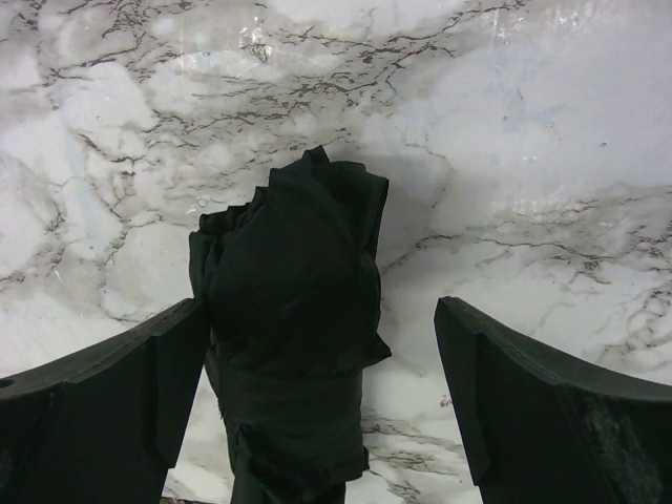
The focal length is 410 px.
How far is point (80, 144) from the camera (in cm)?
18.7
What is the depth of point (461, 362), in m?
0.121
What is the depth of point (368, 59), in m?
0.154
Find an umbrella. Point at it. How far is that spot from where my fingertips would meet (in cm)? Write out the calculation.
Where the fingertips would meet: at (321, 308), depth ≈ 14.9 cm
Umbrella: at (284, 272), depth ≈ 13.7 cm
Ahead = object depth - fingertip depth = 13.7 - 14.9 = -1.2 cm
Right of the fingertips ≈ -1.2 cm
Down from the fingertips ≈ -1.4 cm
Total distance = sqrt(ahead^2 + right^2 + down^2) = sqrt((-1.2)^2 + (-1.2)^2 + (-1.4)^2) = 2.2 cm
